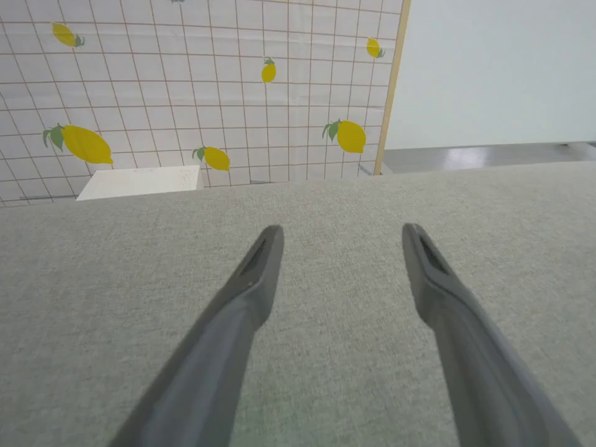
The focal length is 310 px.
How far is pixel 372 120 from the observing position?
2.440 ft

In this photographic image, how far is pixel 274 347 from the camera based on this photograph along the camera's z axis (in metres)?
0.135

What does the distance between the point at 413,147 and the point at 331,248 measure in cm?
94.6

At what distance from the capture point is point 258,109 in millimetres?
683

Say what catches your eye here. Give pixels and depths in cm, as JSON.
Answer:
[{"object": "white panel", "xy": [519, 69], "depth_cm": 90.0}, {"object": "white box", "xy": [141, 181], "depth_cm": 68.3}]

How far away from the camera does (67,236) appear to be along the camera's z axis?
0.667 ft

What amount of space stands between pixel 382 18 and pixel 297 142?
328mm

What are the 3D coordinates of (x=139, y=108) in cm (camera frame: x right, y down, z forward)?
(-32.4, -23.7, 64.3)

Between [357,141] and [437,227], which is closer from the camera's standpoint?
[437,227]

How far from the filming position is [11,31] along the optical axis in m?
0.529

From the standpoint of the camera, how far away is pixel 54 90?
597 mm

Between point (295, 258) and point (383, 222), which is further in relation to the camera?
point (383, 222)

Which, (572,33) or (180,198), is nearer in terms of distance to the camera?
(180,198)

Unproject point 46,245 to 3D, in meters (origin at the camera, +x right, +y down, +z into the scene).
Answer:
(-0.153, 0.013, 0.196)

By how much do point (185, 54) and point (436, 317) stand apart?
67.5 cm

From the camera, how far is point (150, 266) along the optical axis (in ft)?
0.584

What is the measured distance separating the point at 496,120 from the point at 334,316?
1.186 m

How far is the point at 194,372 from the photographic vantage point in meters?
0.064
